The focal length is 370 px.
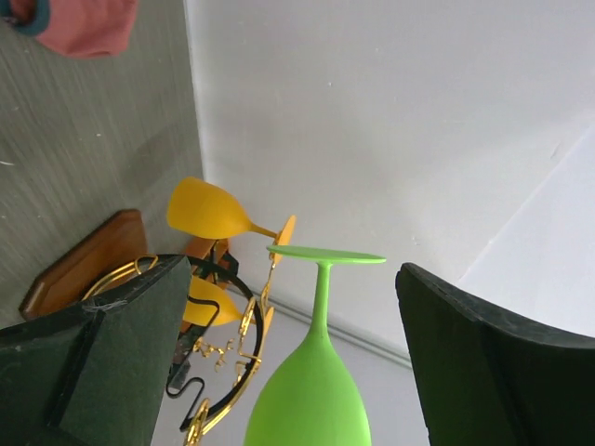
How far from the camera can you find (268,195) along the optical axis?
2.590ft

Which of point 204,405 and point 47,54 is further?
point 204,405

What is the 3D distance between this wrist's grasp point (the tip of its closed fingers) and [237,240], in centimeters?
81.9

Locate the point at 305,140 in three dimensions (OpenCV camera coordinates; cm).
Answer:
(1.3, -15.0, 65.1)

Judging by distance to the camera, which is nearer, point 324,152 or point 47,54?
point 47,54

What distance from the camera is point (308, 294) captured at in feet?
3.290

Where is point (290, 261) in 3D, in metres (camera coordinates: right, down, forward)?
(-0.019, 0.094, 0.929)

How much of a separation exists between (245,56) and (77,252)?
385 millimetres

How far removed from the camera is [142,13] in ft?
1.515

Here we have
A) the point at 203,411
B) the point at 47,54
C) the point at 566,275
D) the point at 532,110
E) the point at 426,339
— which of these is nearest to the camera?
the point at 426,339

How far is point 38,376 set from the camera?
0.062 metres

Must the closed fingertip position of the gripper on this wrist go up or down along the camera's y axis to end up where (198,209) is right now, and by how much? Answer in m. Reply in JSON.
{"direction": "up", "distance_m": 0.038}

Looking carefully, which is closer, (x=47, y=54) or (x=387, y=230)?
(x=47, y=54)

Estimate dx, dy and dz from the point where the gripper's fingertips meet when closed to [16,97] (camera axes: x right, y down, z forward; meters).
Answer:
(-0.274, -0.142, 0.204)

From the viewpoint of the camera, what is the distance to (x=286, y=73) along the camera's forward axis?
57.3 cm

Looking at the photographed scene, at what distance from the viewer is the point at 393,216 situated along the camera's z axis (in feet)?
2.277

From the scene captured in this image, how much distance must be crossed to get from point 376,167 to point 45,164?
1.579ft

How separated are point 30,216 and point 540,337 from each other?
1.630 ft

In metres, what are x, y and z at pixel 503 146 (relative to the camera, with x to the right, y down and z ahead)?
(0.299, -0.114, 0.524)

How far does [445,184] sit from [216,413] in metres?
0.484

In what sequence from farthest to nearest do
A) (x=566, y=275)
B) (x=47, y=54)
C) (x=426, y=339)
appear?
(x=566, y=275), (x=47, y=54), (x=426, y=339)

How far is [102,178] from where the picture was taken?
0.503m

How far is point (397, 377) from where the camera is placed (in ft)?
3.296

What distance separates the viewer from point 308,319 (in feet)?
3.473

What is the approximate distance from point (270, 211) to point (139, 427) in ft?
2.378

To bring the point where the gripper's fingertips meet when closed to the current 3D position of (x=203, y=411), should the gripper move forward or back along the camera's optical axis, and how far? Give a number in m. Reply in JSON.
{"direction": "forward", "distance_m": 0.282}

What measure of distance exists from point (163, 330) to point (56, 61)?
390mm
